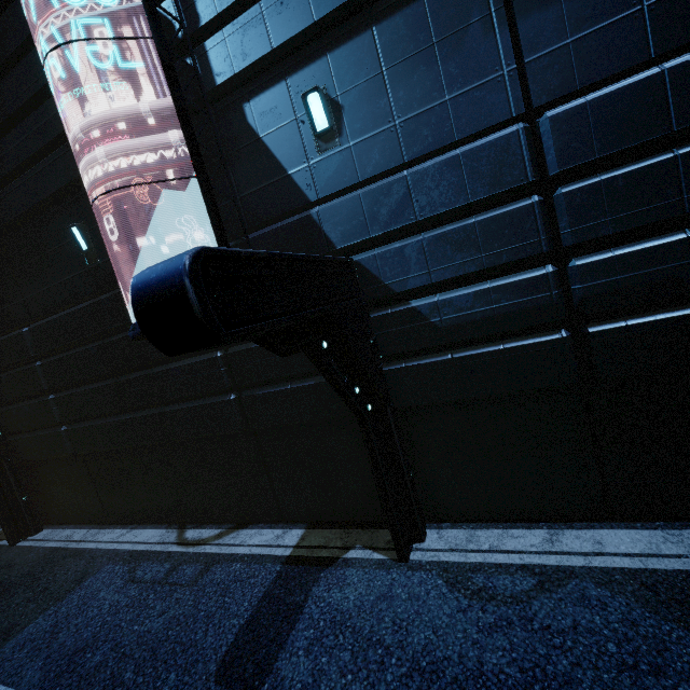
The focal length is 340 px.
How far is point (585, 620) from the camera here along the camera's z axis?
4012 mm

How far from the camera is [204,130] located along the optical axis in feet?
20.6

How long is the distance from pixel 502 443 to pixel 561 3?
19.5 feet

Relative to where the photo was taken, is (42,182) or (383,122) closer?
(383,122)

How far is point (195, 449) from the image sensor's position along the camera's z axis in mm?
8047

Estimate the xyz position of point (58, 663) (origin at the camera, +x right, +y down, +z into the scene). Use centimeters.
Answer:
(-456, 508, 550)

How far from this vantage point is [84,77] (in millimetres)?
6707

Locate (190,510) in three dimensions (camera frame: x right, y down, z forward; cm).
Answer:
(-384, 410, 855)

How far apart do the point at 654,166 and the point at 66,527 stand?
51.8 ft

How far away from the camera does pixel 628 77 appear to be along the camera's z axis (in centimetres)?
433

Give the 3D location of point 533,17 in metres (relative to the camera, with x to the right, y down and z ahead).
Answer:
(2.38, -4.14, 4.37)

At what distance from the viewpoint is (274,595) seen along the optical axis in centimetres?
566

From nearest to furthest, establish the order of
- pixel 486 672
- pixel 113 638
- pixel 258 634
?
pixel 486 672 < pixel 258 634 < pixel 113 638

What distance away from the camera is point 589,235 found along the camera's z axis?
445cm

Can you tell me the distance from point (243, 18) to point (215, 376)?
6117 millimetres

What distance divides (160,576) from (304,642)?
3.95 metres

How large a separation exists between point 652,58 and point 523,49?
57.5 inches

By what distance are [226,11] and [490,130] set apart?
15.1ft

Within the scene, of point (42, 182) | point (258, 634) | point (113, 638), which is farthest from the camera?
point (42, 182)

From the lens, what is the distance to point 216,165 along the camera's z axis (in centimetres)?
635

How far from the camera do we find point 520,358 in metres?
5.04

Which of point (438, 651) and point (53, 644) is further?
point (53, 644)
